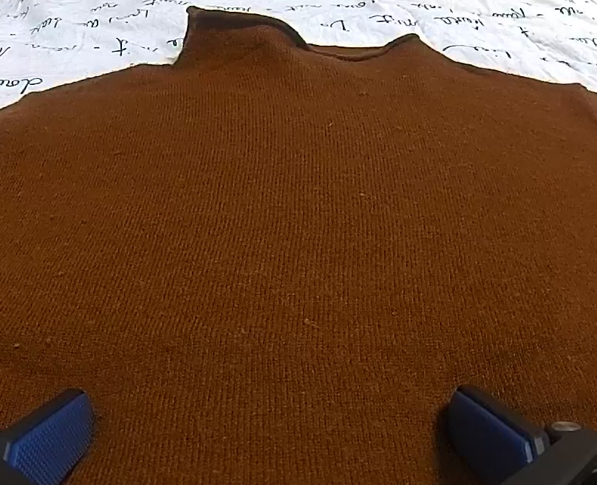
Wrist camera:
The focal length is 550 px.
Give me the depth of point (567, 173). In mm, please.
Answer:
233 mm
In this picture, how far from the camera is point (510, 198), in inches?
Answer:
8.4 in
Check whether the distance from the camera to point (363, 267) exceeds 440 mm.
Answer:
No
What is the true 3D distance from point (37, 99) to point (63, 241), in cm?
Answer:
15.6 cm
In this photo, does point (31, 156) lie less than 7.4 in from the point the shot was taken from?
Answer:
No
